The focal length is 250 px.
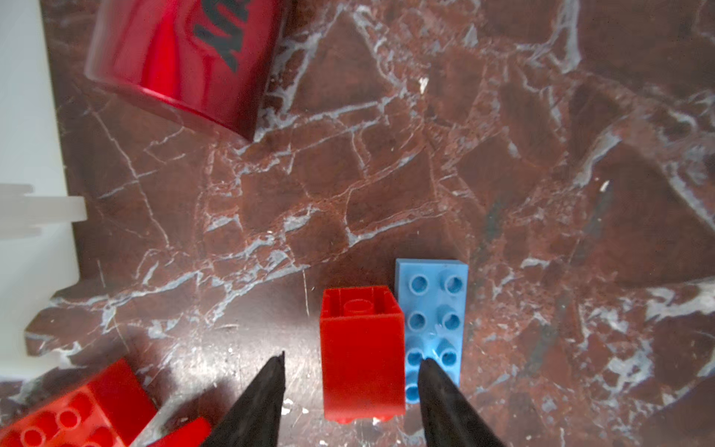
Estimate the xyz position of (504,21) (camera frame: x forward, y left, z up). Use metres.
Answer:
(0.116, -0.072, 0.087)

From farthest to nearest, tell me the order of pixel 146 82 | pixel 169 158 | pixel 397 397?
pixel 169 158
pixel 397 397
pixel 146 82

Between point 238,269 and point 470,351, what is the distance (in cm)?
12.3

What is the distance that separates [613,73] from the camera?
0.120m

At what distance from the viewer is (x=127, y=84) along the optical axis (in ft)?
0.219

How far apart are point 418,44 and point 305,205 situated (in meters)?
0.086

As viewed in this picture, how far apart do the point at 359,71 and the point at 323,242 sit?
0.248ft

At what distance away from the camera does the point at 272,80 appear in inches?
4.48

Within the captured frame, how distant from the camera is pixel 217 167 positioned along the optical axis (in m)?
0.116

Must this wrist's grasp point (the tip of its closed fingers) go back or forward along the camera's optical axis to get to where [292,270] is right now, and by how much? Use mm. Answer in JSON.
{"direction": "forward", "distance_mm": 28}

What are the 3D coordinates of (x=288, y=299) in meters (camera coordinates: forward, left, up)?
(0.123, 0.029, -0.034)

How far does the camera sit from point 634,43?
0.119m

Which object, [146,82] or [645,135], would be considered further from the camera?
[645,135]

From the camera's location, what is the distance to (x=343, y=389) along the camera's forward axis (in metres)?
0.094

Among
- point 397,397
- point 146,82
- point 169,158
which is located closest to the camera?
point 146,82

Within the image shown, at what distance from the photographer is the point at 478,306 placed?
128 millimetres

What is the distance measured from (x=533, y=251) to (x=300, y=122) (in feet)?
0.422

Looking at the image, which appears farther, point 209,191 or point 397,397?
point 209,191

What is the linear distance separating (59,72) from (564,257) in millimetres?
248

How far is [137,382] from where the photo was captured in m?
0.123

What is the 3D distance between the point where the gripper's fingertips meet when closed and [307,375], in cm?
4.4

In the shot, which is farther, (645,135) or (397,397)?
(645,135)

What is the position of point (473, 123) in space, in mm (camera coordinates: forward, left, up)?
(119, -60, 45)

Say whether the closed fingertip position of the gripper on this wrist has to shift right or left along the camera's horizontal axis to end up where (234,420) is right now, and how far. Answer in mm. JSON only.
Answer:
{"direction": "left", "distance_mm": 28}

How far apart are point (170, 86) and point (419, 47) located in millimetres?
102

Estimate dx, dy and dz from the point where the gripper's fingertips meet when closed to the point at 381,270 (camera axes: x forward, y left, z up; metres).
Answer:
(0.030, -0.017, 0.029)

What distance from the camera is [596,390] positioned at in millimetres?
135
